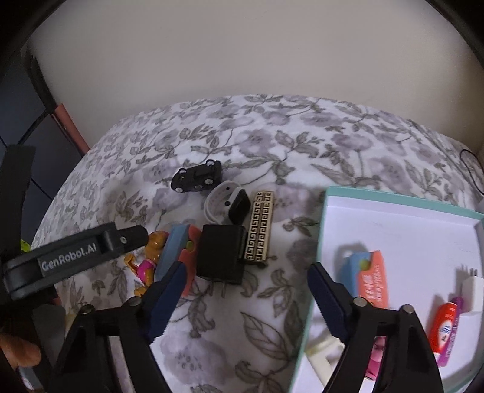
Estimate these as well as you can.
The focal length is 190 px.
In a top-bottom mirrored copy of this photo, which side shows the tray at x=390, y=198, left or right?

right

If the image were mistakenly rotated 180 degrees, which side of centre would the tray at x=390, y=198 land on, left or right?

left

